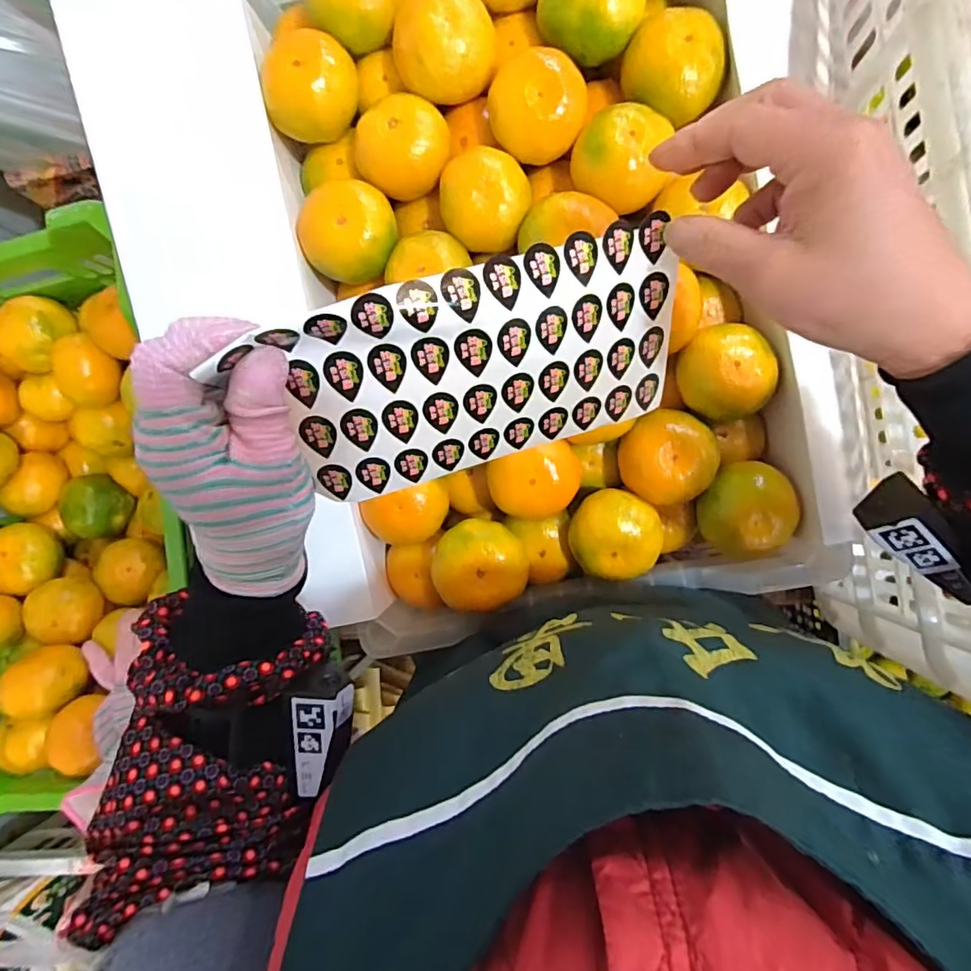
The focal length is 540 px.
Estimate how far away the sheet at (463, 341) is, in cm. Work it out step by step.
Opposite edges: (190, 378), (660, 233)
True span ≈ 24.3 cm
Apparent span = √((660 - 190)² + (378 - 233)²) = 492 px
Depth = focal length × true span / apparent span = 540 × 24.3 / 492 = 26.7 cm
